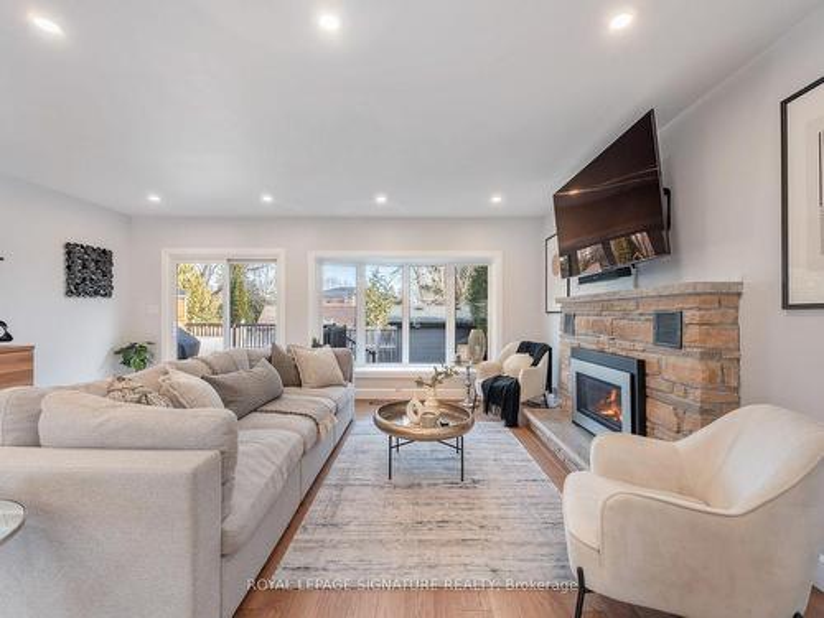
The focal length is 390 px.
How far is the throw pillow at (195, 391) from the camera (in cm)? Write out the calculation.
Edges: (158, 382), (223, 403)
Real size: about 39.6 cm
Apparent size = sqrt((223 - 158)^2 + (403 - 382)^2) = 68 px
Distance from the camera = focal length * real size / apparent size = 390 * 39.6 / 68 = 227.1 cm
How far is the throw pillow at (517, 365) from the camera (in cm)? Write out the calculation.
Edges: (503, 375), (527, 354)
Real size: about 37.4 cm
Apparent size = sqrt((527 - 503)^2 + (375 - 354)^2) = 32 px
Distance from the camera = focal length * real size / apparent size = 390 * 37.4 / 32 = 455.8 cm
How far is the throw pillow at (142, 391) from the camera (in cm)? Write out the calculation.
Edges: (106, 394), (172, 404)
Real size: about 32.1 cm
Apparent size = sqrt((172 - 106)^2 + (404 - 394)^2) = 67 px
Distance from the camera = focal length * real size / apparent size = 390 * 32.1 / 67 = 186.9 cm
